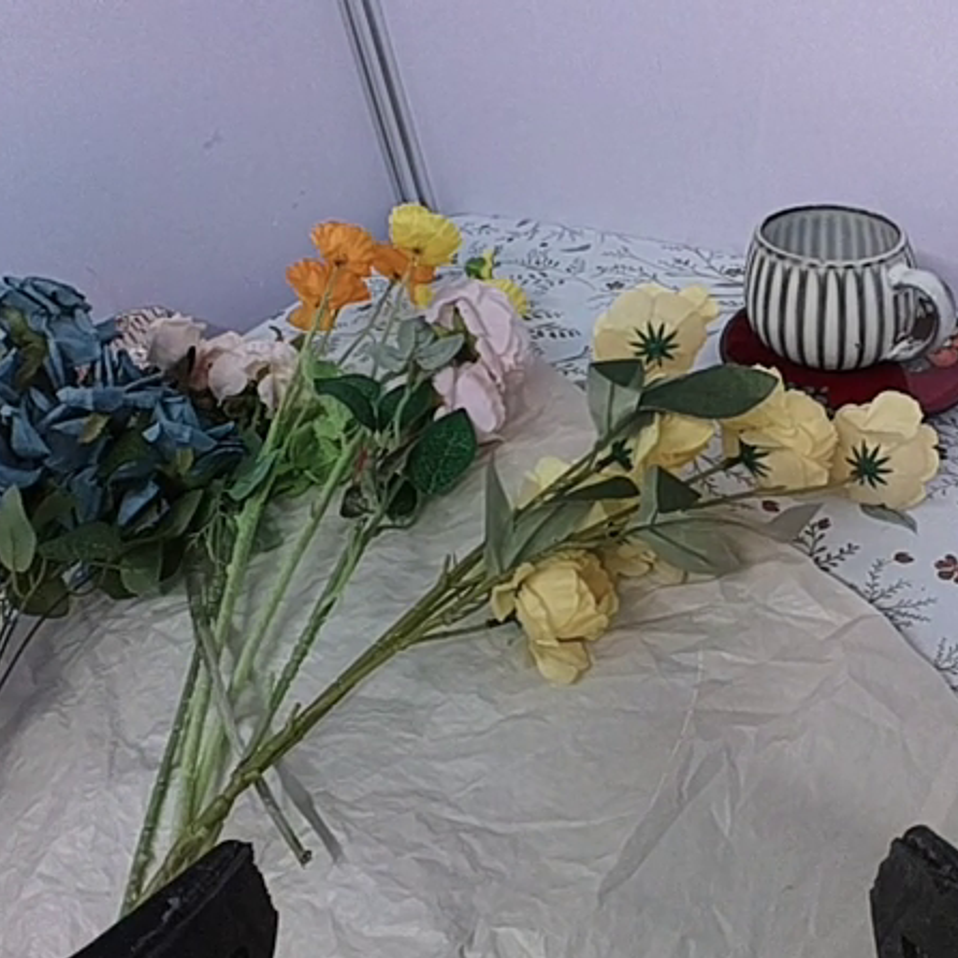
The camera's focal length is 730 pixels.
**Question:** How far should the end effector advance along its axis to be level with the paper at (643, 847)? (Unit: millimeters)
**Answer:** 97 mm along the approach axis.

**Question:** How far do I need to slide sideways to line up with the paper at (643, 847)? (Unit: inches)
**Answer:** It's 1.0 in right.

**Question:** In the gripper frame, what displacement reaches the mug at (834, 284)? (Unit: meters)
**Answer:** Move the gripper 0.138 m right, 0.045 m up and 0.299 m forward.

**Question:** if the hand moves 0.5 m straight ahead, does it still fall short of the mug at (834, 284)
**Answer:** No.

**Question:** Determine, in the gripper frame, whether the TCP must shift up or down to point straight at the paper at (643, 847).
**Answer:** Shift down.

